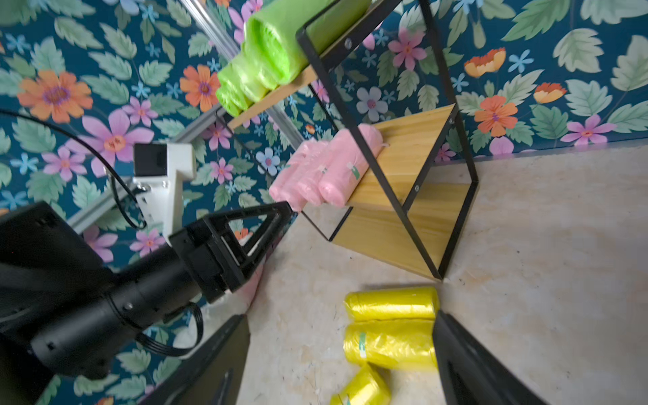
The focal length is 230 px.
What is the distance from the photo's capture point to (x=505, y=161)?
0.451 m

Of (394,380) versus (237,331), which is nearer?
(237,331)

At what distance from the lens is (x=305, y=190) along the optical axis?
35.8 centimetres

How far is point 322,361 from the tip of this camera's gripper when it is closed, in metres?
0.365

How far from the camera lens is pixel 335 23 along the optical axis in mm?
195

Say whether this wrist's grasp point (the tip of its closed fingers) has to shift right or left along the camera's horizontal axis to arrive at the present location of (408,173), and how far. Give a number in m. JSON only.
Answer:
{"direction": "right", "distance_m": 0.097}

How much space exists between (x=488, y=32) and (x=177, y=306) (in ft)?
1.769

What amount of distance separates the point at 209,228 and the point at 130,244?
538mm

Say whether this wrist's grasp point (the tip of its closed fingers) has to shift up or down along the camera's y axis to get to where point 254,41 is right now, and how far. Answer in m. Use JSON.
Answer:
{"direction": "up", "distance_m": 0.180}

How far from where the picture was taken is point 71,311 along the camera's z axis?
0.535ft

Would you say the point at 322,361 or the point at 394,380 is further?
the point at 322,361

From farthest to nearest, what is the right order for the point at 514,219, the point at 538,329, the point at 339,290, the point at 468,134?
1. the point at 468,134
2. the point at 339,290
3. the point at 514,219
4. the point at 538,329

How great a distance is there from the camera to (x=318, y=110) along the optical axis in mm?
695

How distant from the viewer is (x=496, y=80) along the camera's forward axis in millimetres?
407

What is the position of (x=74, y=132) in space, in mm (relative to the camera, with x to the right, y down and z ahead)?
(-554, -128, 480)

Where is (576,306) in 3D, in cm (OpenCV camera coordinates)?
(28.0, 11.8, 26.1)

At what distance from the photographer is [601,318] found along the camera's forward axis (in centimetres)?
24.4

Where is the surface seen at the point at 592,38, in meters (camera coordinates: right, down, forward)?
(0.359, -0.207, 0.314)

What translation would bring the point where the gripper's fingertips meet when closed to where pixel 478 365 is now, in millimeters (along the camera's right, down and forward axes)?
(41, -5, -29)

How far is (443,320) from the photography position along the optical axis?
8.6 centimetres

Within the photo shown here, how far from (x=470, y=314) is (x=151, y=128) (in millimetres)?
762

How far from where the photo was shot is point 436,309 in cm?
31.4

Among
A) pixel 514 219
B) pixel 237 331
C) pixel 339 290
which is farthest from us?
pixel 339 290

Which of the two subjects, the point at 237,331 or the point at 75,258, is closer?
the point at 237,331

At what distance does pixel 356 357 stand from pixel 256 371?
0.256 meters

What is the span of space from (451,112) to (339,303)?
1.220ft

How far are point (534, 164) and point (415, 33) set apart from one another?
1.029 feet
